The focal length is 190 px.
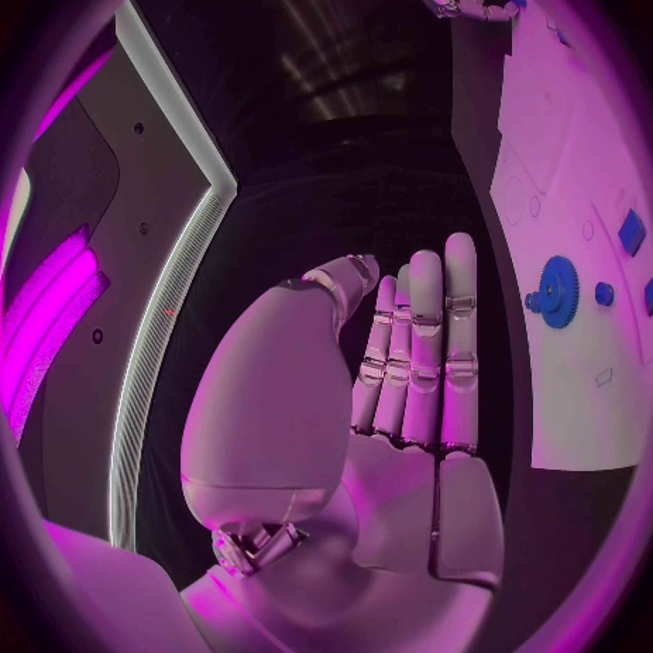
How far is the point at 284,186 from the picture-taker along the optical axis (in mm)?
1229

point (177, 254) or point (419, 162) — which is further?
point (177, 254)

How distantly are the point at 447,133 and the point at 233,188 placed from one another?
1763 mm

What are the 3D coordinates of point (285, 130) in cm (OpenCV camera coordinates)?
(-32.5, -120.6, 117.5)

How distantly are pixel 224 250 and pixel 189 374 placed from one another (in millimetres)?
728

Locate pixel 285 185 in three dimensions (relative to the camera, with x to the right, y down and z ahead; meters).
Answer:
(-0.299, -0.809, 1.229)

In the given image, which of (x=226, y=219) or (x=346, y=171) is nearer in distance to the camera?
(x=346, y=171)

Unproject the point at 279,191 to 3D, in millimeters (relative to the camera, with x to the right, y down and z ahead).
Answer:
(-338, -774, 1232)

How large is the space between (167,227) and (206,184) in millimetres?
484

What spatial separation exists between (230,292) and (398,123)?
4.675ft

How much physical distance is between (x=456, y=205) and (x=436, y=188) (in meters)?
0.14

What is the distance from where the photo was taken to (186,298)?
1.27m

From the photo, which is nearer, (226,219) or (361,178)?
(361,178)

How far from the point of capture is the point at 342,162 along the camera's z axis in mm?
1103

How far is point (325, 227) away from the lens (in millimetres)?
976

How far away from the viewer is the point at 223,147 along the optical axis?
51.10 inches

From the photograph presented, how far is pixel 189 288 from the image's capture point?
1291 millimetres

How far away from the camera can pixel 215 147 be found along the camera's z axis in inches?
49.08

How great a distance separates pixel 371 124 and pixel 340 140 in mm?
247

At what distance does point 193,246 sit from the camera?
4.320 ft

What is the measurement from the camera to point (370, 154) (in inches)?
41.15
